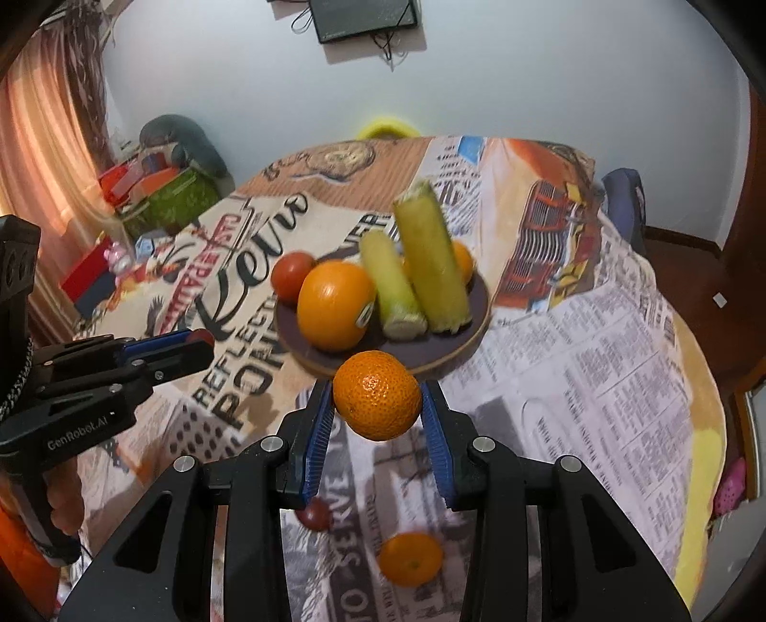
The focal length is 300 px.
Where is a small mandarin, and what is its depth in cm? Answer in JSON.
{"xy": [377, 401], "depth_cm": 10.1}
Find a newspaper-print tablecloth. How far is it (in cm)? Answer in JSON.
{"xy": [599, 383], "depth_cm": 17.1}
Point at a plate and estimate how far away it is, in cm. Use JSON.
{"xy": [472, 330], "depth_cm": 21.4}
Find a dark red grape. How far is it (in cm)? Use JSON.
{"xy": [315, 515], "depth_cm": 14.1}
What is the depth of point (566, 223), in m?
0.30
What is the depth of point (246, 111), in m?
1.08
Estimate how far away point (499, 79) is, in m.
0.80
